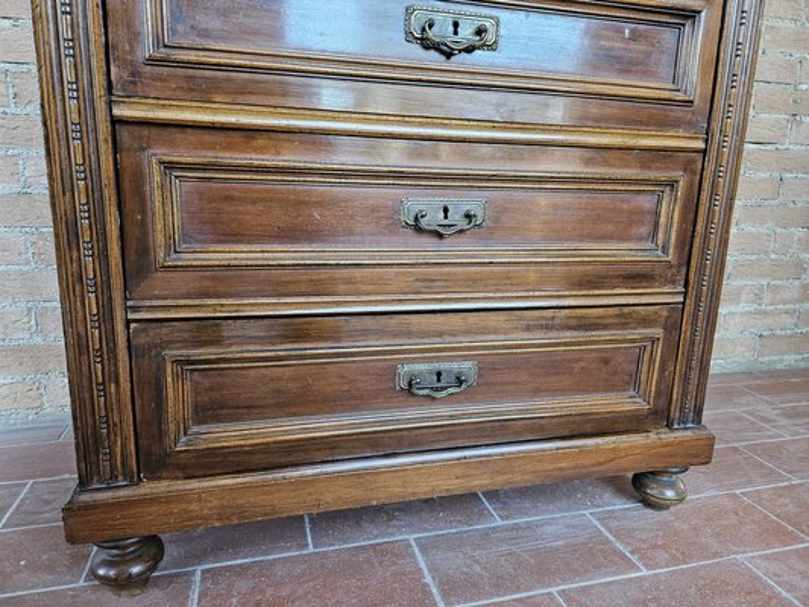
Question: Range to the surface at [433, 439]?
1: 1124 mm 2: 514 mm
Answer: 1

Question: Range to the turned wooden foot at [126, 563]?
1: 1053 mm 2: 1922 mm 3: 576 mm 4: 316 mm
Answer: 1

Question: Range to the surface at [25, 286]?
1: 6265 mm 2: 1473 mm 3: 2387 mm 4: 3867 mm
Answer: 2

